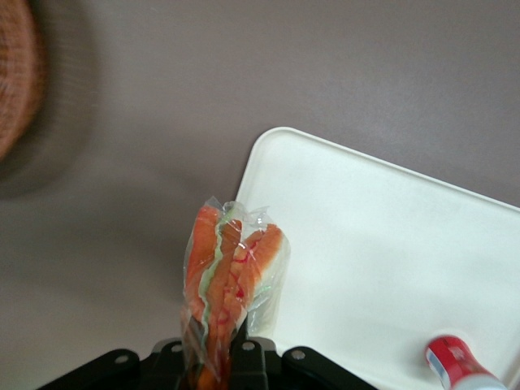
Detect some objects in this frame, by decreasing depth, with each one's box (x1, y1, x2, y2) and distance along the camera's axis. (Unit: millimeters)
- white tray: [237, 128, 520, 390]; 355 mm
- red can: [425, 336, 507, 390]; 338 mm

